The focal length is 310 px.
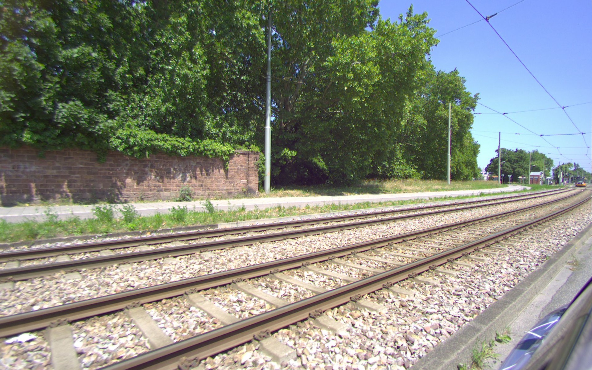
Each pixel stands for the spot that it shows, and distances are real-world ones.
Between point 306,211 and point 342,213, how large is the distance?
160cm

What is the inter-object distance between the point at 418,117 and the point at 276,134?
26.0 meters

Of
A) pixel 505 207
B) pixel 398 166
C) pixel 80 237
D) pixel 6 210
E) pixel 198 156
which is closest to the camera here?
pixel 80 237

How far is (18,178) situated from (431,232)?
43.0 feet

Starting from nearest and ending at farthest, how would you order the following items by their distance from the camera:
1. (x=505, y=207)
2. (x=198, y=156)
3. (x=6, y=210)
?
(x=6, y=210)
(x=198, y=156)
(x=505, y=207)

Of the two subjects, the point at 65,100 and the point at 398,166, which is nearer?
the point at 65,100

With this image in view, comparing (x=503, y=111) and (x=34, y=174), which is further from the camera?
(x=503, y=111)

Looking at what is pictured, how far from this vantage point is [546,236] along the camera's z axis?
737 cm

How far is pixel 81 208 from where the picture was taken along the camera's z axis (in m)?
10.3

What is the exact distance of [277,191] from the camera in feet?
62.2

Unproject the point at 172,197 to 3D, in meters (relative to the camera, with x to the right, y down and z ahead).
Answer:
(-5.23, 0.66, 13.34)

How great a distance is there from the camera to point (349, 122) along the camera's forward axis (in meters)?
22.0

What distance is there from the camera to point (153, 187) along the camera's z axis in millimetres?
12911

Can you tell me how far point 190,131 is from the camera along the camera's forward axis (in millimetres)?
14105

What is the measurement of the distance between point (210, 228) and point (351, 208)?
638 cm

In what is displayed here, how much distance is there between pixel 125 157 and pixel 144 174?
3.08 feet

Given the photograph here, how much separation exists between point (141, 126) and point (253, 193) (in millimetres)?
5928

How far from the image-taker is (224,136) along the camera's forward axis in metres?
15.6

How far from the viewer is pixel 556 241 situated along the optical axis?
703 cm

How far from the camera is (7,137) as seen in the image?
9.67m

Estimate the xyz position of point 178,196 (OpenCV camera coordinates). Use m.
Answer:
(-5.03, 0.62, 13.51)

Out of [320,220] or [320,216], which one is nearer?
[320,220]

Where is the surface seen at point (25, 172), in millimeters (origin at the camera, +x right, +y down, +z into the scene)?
(-9072, -280, 10402)
